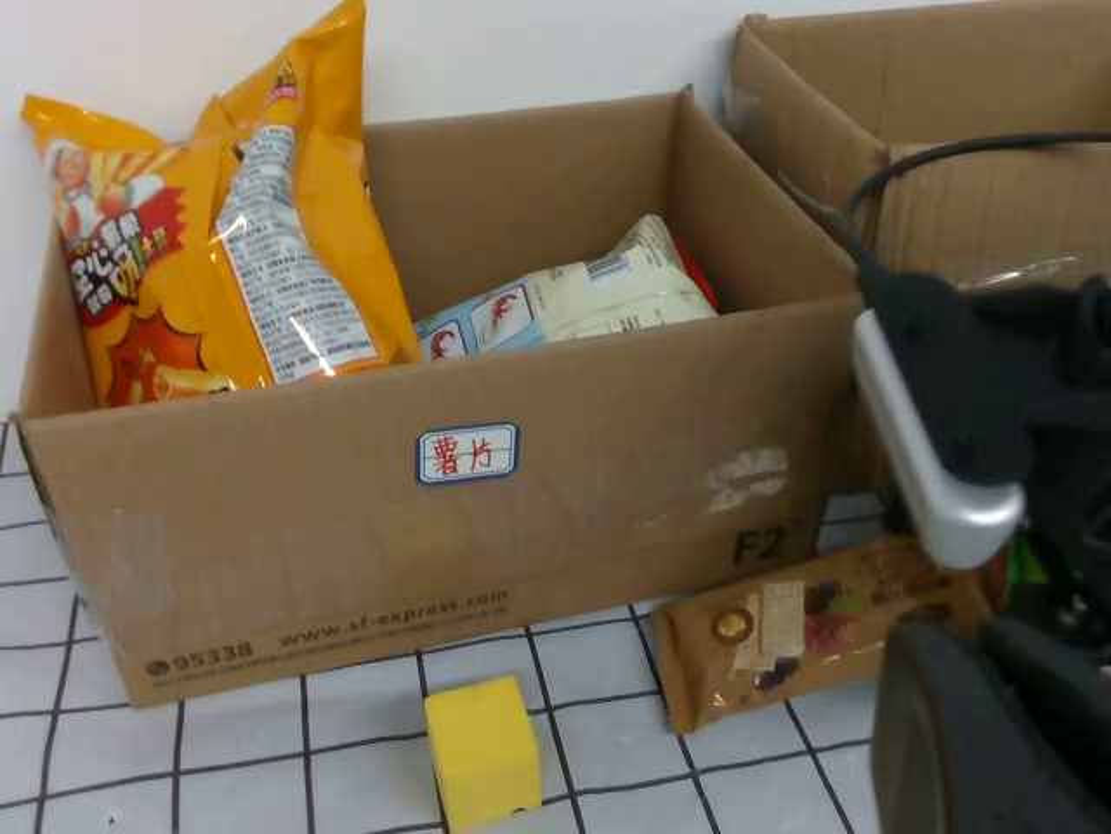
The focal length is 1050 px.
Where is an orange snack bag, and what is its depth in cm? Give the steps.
Location: (230, 256)
Endpoints: (65, 238), (363, 183)
Apparent size = √((363 − 65)² + (238 − 183)²) = 303 px
True size ≈ 12.3 cm
Depth = focal length × true size / apparent size = 1050 × 12.3 / 303 = 42.6 cm
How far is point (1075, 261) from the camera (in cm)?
45.5
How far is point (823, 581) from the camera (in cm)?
43.9
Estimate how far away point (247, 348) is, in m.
0.40
